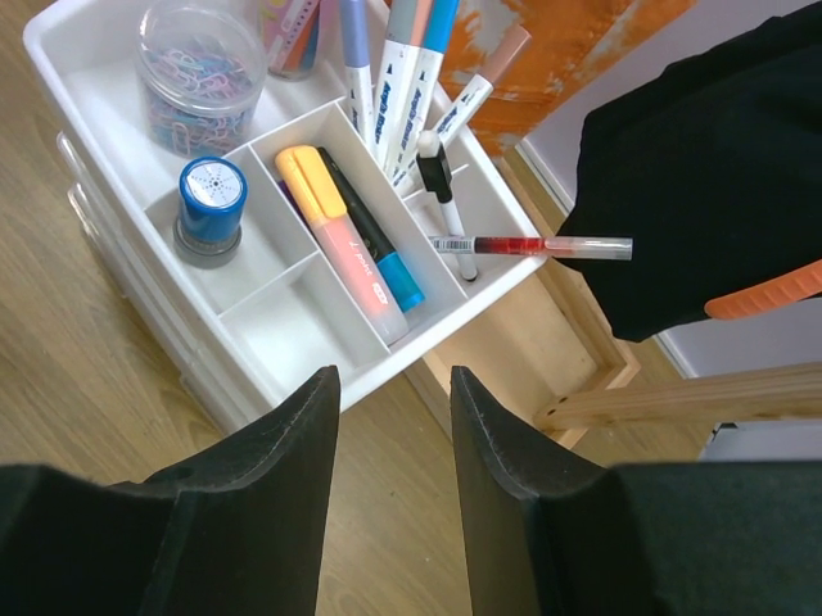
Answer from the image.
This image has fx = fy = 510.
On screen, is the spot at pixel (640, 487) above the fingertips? No
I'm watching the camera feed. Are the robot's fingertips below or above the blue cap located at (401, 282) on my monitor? Below
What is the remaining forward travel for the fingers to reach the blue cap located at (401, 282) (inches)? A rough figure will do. 4 in
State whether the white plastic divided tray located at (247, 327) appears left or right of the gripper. Left
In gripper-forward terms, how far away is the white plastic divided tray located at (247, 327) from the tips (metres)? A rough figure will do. 0.08 m
